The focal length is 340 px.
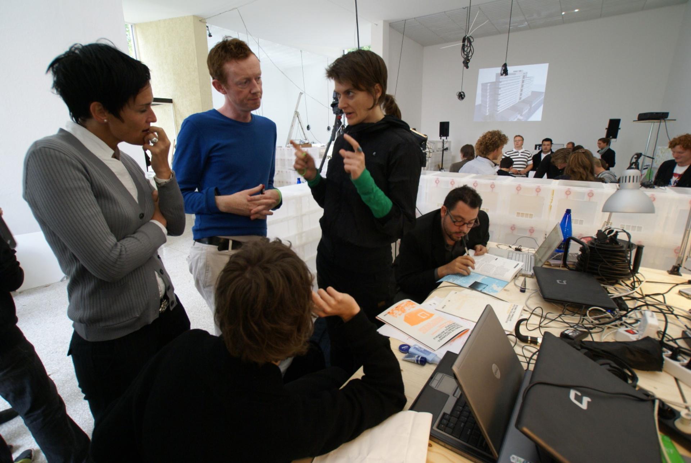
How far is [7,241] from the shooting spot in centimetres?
128

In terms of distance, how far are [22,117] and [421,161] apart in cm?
329

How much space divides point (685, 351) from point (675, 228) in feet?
5.10

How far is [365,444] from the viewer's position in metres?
0.72

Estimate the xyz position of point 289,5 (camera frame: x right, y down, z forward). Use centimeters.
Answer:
(-82, -333, 494)

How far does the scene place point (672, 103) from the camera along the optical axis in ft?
17.6

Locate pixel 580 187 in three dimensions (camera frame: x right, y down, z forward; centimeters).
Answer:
(164, -31, 234)

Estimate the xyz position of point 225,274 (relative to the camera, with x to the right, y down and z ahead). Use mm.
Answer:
(-239, 85, 670)

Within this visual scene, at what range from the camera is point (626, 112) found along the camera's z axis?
6.18m

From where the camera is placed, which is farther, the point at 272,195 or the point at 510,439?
the point at 272,195

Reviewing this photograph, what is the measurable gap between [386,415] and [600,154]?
6.88 m

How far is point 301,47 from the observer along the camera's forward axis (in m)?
7.84

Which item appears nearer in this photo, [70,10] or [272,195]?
[272,195]

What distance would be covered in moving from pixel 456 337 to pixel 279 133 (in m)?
10.7

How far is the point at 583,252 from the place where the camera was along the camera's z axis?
1618 mm

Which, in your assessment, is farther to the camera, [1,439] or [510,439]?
[1,439]

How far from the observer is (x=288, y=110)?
36.8 ft

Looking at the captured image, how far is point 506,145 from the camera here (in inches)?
294

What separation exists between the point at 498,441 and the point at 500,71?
319 inches

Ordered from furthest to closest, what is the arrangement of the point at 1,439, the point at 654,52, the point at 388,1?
the point at 654,52 > the point at 388,1 > the point at 1,439

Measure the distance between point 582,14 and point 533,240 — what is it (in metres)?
5.75

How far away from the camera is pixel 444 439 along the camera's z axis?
0.76 m

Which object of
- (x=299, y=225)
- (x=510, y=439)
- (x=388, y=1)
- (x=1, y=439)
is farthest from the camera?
(x=388, y=1)
